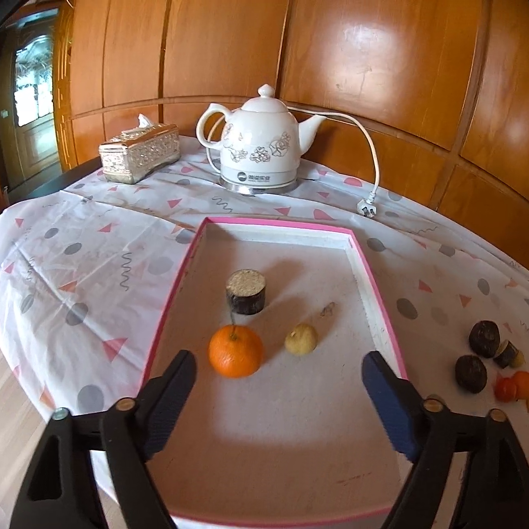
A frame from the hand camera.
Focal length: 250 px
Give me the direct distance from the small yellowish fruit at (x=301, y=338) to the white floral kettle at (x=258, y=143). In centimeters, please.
Approx. 32.0 cm.
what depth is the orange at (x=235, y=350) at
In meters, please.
Approx. 0.164 m.
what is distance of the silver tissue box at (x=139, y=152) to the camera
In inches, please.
Approx. 16.2 in.
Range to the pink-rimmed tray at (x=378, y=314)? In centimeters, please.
Approx. 21.9 cm.
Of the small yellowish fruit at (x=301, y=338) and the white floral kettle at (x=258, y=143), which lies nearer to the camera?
The small yellowish fruit.
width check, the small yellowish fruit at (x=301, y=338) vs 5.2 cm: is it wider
No.
